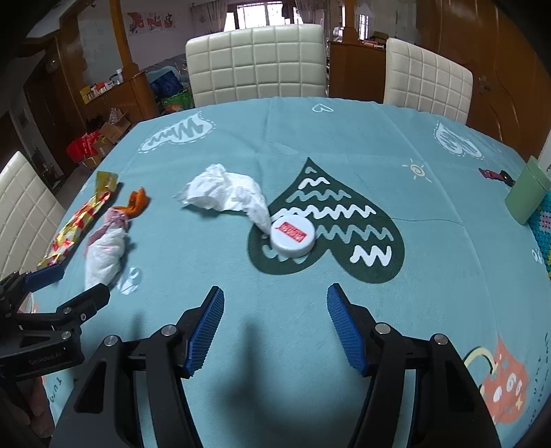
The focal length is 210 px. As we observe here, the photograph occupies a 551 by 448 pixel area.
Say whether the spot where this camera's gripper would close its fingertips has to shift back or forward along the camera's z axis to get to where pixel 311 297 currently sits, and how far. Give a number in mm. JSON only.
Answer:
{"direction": "forward", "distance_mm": 28}

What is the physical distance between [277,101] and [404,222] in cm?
37.2

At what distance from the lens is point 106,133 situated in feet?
4.806

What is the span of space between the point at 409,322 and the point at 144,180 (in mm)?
367

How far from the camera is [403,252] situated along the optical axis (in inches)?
6.81

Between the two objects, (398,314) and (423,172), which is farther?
(423,172)

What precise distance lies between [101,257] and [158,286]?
74 mm

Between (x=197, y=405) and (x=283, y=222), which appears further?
(x=283, y=222)

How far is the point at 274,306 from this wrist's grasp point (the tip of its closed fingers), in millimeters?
33

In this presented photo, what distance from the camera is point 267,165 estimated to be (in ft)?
0.842

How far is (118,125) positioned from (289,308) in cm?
237.6

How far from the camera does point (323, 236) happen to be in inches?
7.46

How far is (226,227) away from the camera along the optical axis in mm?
203

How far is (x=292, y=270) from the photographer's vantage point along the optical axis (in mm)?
172

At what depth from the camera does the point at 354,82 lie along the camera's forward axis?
48.6 centimetres

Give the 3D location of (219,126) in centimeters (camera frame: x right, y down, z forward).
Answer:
(-10.1, -19.5, 34.0)

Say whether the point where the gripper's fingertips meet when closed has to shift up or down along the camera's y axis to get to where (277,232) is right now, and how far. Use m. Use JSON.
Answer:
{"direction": "up", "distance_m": 0.038}

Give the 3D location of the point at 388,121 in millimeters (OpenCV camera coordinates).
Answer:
(223, -222, 332)

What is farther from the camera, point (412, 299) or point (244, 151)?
point (244, 151)

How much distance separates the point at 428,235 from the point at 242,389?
22.2 cm

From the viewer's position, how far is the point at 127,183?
10.71 inches

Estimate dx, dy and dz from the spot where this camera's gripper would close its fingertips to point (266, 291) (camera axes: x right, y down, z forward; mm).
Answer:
(-8, 9, 34)

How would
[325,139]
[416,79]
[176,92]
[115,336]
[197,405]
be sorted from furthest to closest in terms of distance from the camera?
1. [176,92]
2. [416,79]
3. [325,139]
4. [197,405]
5. [115,336]

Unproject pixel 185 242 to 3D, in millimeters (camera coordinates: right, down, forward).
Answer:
(-88, 8, 196)

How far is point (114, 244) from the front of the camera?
0.576 feet

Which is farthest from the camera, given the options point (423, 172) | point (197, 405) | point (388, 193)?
point (423, 172)

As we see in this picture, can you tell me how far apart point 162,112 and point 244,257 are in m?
2.680
